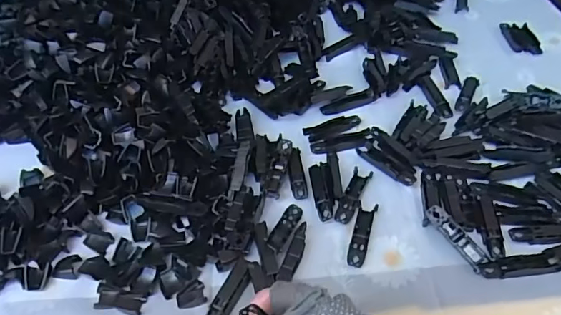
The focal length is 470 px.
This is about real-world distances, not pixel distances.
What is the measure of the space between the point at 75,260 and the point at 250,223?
0.152 m

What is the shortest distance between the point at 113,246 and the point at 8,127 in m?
0.208

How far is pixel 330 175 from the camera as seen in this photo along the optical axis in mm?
444

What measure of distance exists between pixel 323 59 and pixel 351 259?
28.6 cm

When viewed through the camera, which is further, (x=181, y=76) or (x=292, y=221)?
(x=181, y=76)

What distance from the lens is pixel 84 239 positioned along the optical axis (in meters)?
0.415

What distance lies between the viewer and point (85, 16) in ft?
1.758

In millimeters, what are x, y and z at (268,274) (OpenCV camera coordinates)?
(-10, 95, 379)

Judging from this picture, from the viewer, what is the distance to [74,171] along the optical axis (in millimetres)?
448

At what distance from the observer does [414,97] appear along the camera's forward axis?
1.759ft

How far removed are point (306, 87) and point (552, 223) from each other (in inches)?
10.69

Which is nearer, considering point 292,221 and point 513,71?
point 292,221

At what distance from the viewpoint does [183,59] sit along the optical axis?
0.554m

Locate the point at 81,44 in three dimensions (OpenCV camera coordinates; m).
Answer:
(-0.222, -0.126, 0.525)

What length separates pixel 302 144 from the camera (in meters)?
0.487

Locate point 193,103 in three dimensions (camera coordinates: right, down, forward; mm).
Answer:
(-94, -58, 506)

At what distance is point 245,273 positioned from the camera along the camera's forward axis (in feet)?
1.245

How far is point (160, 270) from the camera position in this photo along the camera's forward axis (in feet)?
1.277

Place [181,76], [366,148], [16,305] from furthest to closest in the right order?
[181,76] → [366,148] → [16,305]

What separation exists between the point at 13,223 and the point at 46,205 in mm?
30

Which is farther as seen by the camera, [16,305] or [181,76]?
[181,76]

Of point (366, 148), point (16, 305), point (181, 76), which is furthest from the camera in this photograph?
point (181, 76)
